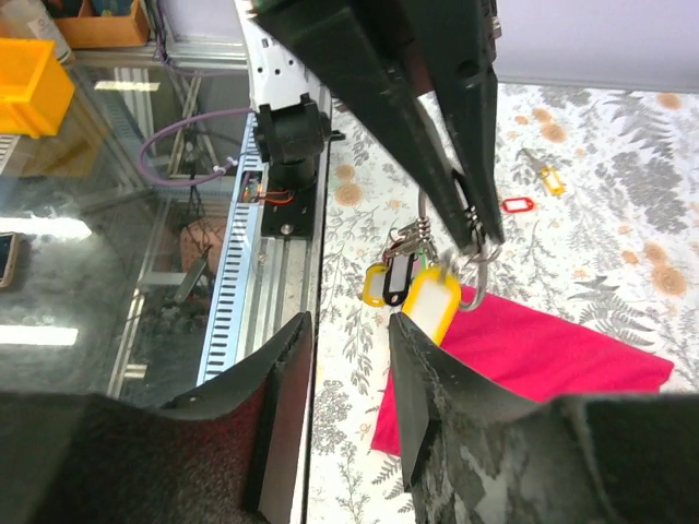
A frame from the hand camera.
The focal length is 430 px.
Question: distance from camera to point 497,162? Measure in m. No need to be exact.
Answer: 0.65 metres

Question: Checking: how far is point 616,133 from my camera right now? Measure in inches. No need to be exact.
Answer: 27 inches

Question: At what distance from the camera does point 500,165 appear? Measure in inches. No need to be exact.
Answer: 26 inches

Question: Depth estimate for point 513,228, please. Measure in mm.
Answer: 598 millimetres

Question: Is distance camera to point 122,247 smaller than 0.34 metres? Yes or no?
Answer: No

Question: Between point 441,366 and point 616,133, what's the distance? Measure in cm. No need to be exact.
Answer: 76 centimetres

